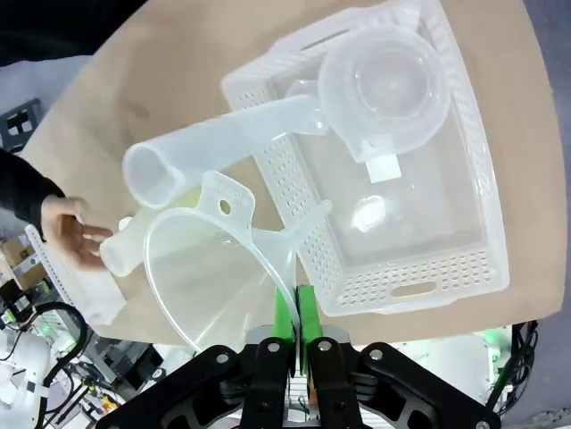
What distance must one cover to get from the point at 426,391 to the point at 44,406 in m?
0.887

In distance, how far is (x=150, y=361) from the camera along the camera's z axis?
2091mm

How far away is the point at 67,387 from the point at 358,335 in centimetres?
249.7

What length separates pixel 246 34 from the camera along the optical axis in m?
0.335

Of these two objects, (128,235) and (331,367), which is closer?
(331,367)

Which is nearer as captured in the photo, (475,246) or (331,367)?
(331,367)

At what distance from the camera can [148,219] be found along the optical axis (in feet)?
1.196

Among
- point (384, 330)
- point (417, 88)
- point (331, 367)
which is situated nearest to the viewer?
point (331, 367)

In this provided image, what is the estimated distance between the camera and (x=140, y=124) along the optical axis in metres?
0.448

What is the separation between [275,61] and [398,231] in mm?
238

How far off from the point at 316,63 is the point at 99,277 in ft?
2.072

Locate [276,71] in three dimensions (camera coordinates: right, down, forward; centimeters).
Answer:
(-1.2, -16.5, 33.4)

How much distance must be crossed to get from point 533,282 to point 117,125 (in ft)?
2.148

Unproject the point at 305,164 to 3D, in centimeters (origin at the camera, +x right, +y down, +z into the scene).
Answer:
(2.2, -6.5, 38.2)

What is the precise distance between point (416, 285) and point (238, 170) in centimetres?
26.6

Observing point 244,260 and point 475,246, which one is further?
point 475,246

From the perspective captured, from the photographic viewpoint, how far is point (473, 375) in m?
0.503

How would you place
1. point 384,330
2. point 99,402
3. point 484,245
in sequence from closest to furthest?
point 484,245 < point 384,330 < point 99,402

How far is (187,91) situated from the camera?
1.298ft

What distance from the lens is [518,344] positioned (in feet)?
1.698

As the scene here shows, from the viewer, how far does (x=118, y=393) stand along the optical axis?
62.57 inches

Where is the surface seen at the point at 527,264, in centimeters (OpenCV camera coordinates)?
(29.9, 5.5, 32.2)

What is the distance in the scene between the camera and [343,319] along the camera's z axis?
1.526ft
